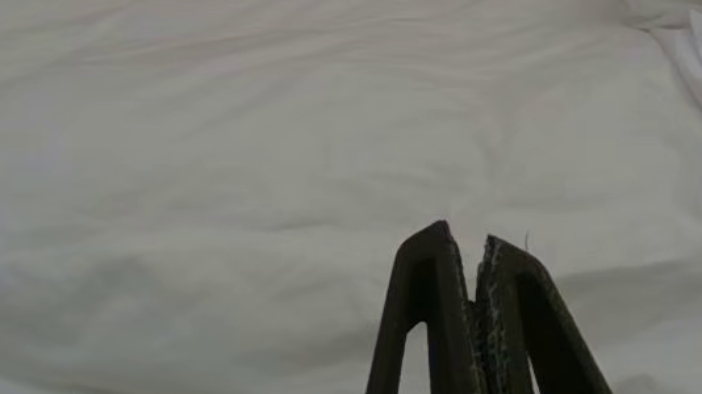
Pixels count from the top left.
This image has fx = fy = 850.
How far from the camera would you say the spot at x=208, y=292 is (inches)? Roughly is fine. Digits only.

17

What's the depth to the spot at x=241, y=326 (inches)? Roughly is fine. Digits only.

17

Estimate depth: the spot at x=122, y=99. Measure in inches. Roughly is fine. Digits only.

21

From the camera's point of view, is the spot at x=655, y=342 or the spot at x=34, y=62 farther away?

spot at x=34, y=62

What is the depth value of the spot at x=548, y=137 (inches)? Roughly is fine. Digits only.

19

Give the depth of the spot at x=664, y=206 relative to the camera. Measure in inches. Roughly is fine. Digits only.

17

